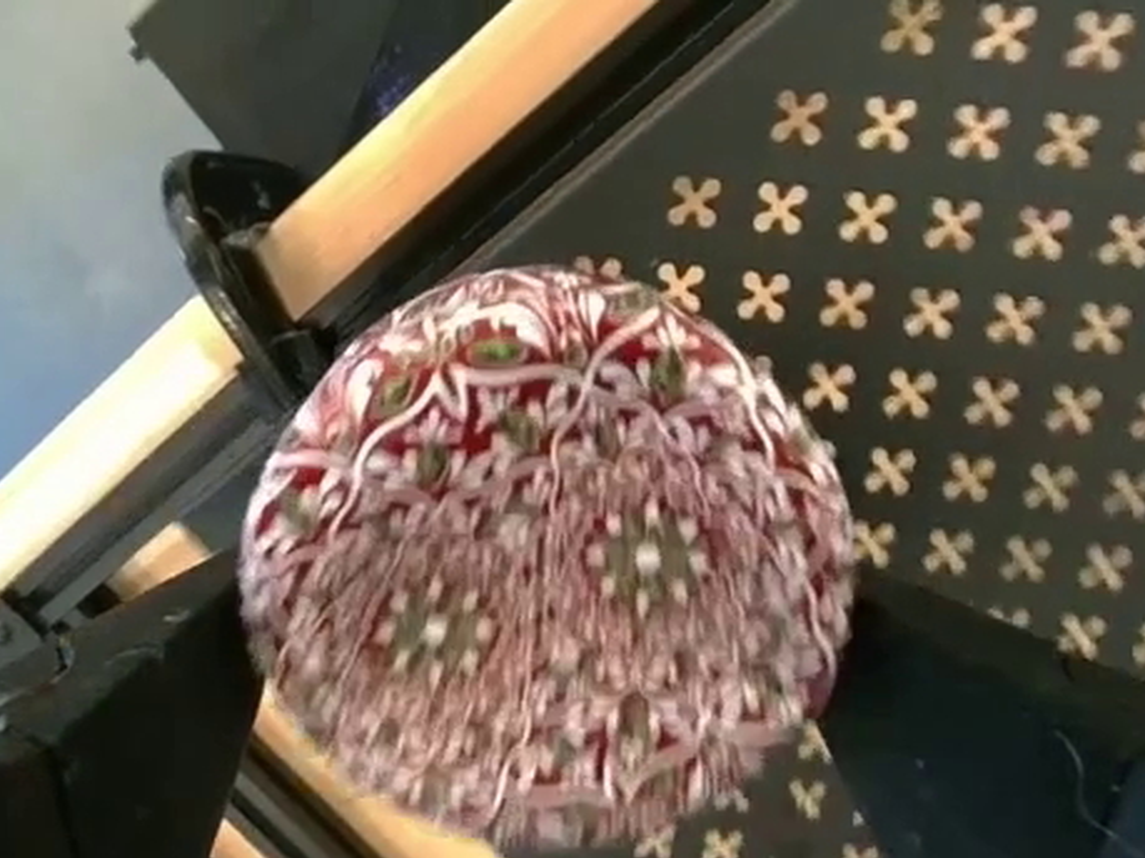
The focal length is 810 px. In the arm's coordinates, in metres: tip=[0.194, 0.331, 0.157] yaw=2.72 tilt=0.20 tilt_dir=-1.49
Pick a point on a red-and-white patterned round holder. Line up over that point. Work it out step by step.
Red-and-white patterned round holder: pixel (550, 544)
Where the gripper would land: (534, 596)
Gap right in the picture ≈ 0.001 m
Gap up in the picture ≈ 0.014 m
Picture right, in the arm's axes = (cos(yaw), sin(yaw)) = (cos(2.72), sin(2.72)) = (-0.912, 0.409)
Picture up, in the arm's axes = (-sin(yaw), cos(yaw)) = (-0.409, -0.912)
Move = gap right × picture right + gap up × picture up = 0.001 × (-0.912, 0.409) + 0.014 × (-0.409, -0.912) = (-0.007, -0.012) m
New position = tip + move = (0.194, 0.331) + (-0.007, -0.012) = (0.187, 0.319) m
Distance to move = √((-0.007)² + (-0.012)²) = 0.014 m
Lined up already (within 0.02 m)? 0.014 < 0.02, so yes
